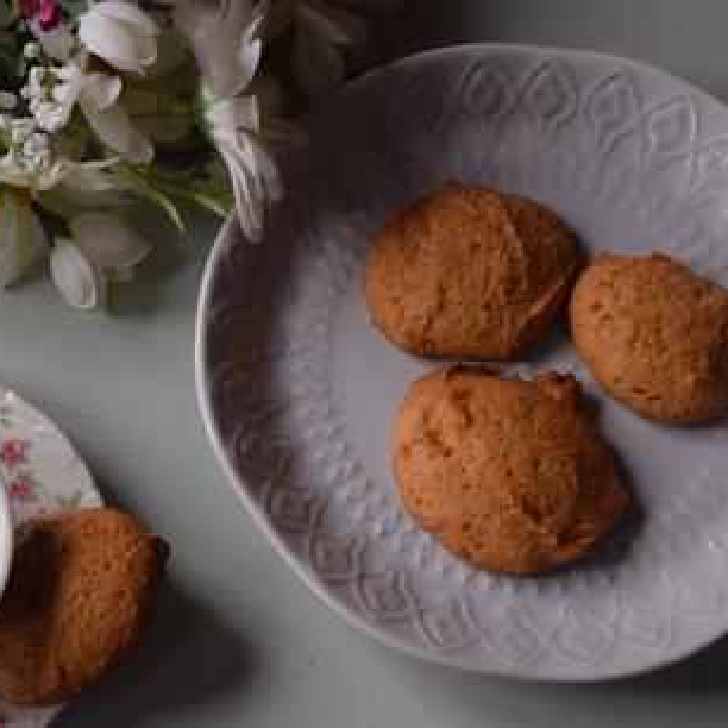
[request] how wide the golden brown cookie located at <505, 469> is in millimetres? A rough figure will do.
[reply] 66 millimeters
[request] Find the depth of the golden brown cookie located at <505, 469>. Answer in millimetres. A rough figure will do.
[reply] 637 millimeters
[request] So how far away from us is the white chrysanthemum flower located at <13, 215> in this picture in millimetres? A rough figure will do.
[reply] 645 millimeters
